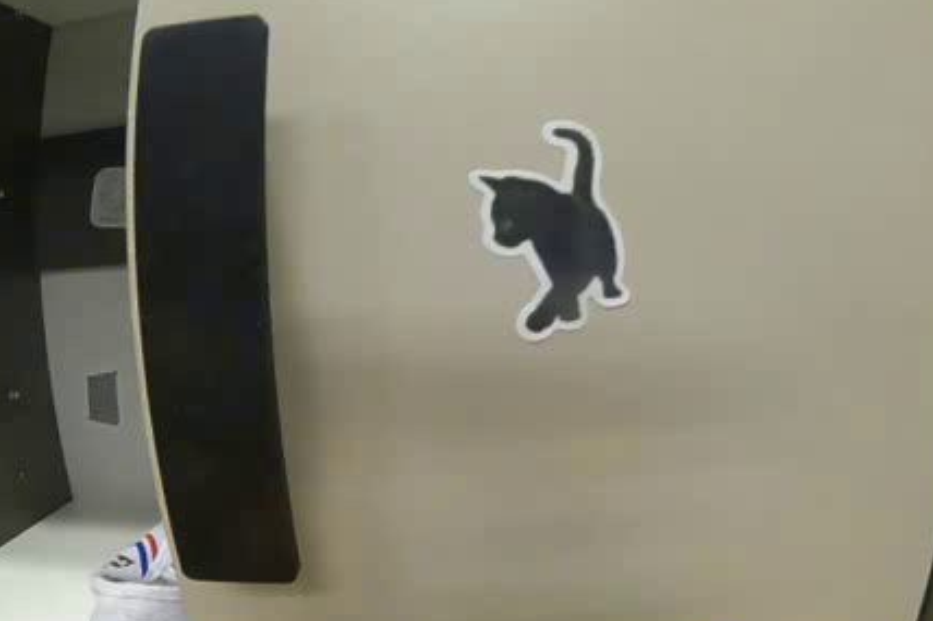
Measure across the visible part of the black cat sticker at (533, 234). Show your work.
True size ≈ 3.7 cm
Edge pixels: (489, 245), (614, 215)
Apparent size = √((614 − 489)² + (245 − 215)²) = 129 px
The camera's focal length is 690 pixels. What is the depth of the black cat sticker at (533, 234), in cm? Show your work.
Distance from the camera = focal length × true size / apparent size = 690 × 3.7 / 129 = 19.8 cm
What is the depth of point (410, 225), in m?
0.19
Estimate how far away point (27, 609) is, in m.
0.34
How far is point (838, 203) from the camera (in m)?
0.19
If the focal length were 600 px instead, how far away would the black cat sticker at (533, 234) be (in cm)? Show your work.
Distance from the camera = focal length × true size / apparent size = 600 × 3.7 / 129 = 17.2 cm
